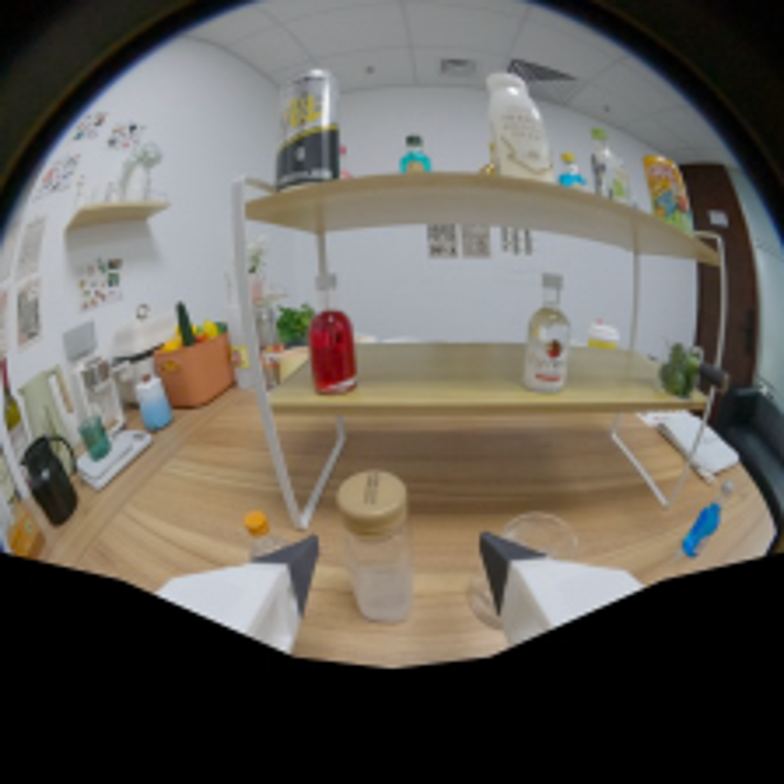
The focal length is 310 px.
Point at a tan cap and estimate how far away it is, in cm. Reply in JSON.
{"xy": [372, 502], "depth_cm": 15.7}
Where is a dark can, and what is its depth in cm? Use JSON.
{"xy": [309, 152], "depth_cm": 17.1}
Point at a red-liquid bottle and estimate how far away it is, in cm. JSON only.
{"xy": [330, 334], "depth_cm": 23.7}
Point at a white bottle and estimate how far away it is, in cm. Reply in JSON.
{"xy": [519, 152], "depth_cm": 16.7}
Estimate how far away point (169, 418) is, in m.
0.558
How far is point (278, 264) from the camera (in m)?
1.707
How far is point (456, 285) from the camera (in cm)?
189.9
